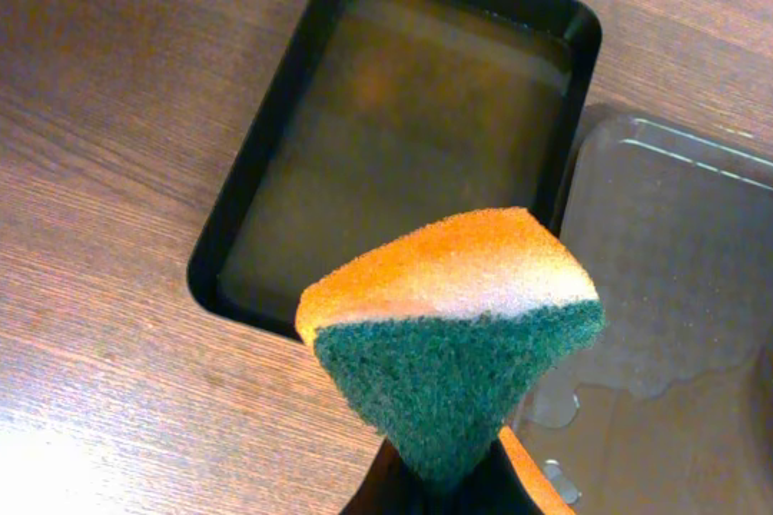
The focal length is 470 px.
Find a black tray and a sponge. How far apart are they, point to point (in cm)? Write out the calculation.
Black tray: pixel (357, 166), depth: about 31.4 cm
Sponge: pixel (437, 324), depth: about 6.4 cm
Offset in the image plane: about 9.2 cm
Depth offset = 31.4 - 6.4 = 25.0 cm
Straight-line distance = sqrt(offset in the image plane^2 + depth offset^2) = sqrt(9.2^2 + 25.0^2) = 26.6 cm
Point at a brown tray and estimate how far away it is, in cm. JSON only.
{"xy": [739, 255], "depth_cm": 34.0}
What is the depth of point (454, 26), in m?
0.34
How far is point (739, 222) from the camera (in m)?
0.35
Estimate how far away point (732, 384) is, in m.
0.32
